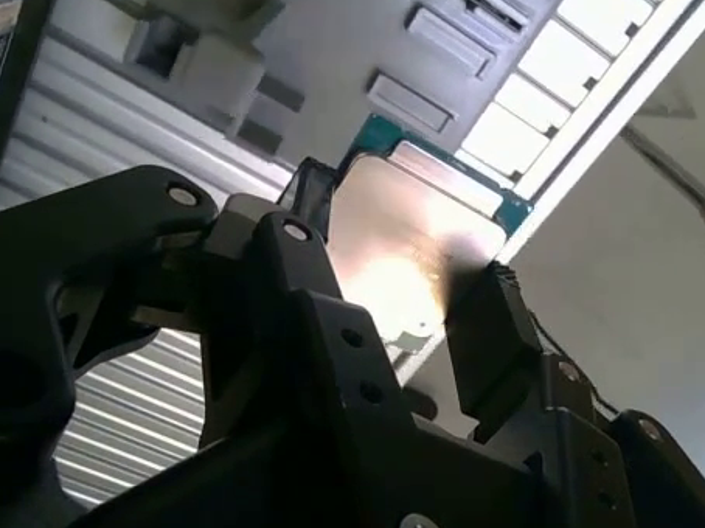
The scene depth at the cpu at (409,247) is 0.14 meters.
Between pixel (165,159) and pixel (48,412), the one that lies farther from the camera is pixel (165,159).
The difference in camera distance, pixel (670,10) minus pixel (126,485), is -0.24 meters.
